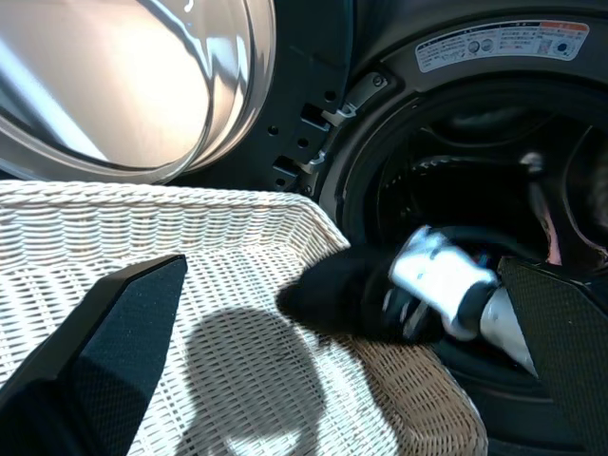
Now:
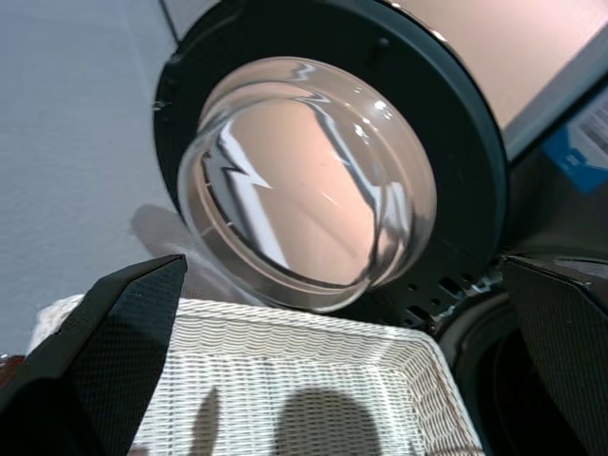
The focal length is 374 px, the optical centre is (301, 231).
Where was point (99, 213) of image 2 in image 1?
out of view
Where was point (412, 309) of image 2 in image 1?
[280, 163]
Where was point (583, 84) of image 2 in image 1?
out of view
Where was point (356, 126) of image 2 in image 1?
out of view
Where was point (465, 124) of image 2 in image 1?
out of view
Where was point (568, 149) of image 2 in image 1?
out of view
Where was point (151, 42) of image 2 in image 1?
out of view
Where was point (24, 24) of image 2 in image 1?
out of view
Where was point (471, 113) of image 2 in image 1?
out of view
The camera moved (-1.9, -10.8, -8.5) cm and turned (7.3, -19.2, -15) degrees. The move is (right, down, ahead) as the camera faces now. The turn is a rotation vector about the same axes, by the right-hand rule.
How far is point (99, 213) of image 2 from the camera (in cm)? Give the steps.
Match in image 1: out of view, so can't triangulate
Depth ≈ 77.4 cm
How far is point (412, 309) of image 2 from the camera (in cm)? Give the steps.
Match in image 1: (280, 163)
Lens distortion: small
With the camera's turn undone = (280, 163) rotated by (-7.3, 19.2, 15) degrees = (419, 223)
Shift in y = 223 - 309 = -86 px
Pixels from centre = 223 - 231 = -8 px
Depth = (focal length × move down - pixels from centre × move ahead) / shift = (374 × (-10.8) - (-8) × (-8.5)) / (-86) = (-4039.2 - 68) / (-86) = -4107.2 / (-86) = 47.8 cm
